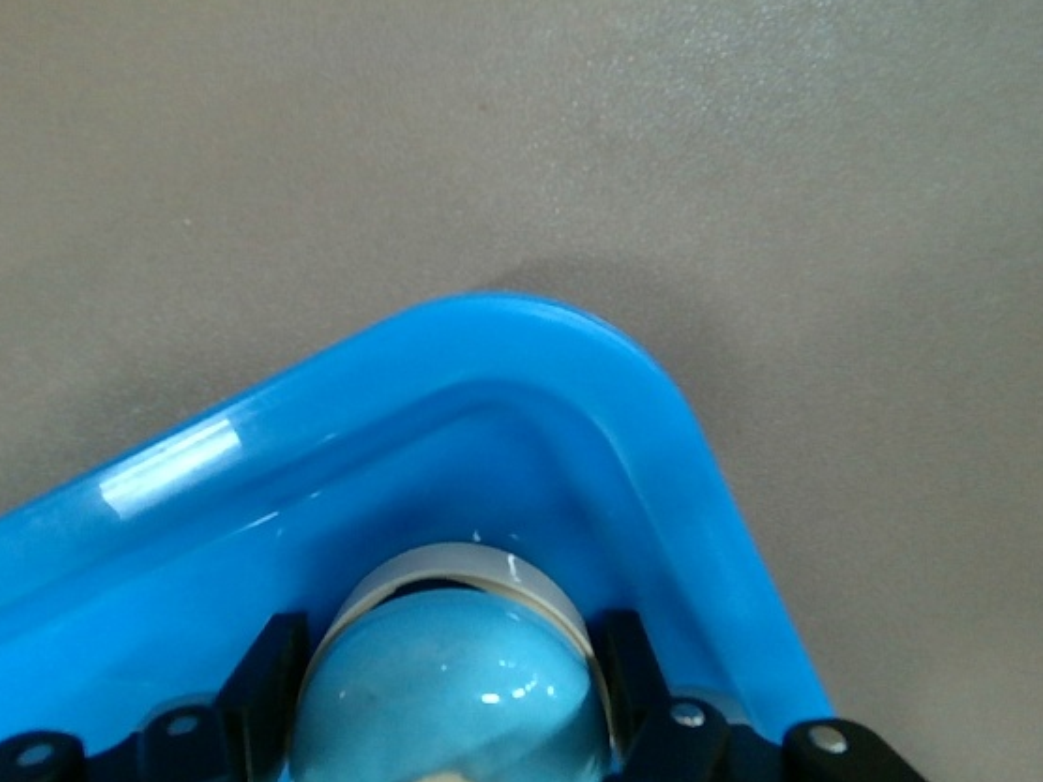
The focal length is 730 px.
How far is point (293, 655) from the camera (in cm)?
14.2
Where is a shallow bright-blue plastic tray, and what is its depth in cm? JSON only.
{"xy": [649, 415], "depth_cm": 11.4}
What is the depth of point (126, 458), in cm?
12.2
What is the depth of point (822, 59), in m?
0.137
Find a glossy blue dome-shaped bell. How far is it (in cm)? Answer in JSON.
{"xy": [453, 692], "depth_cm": 11.6}
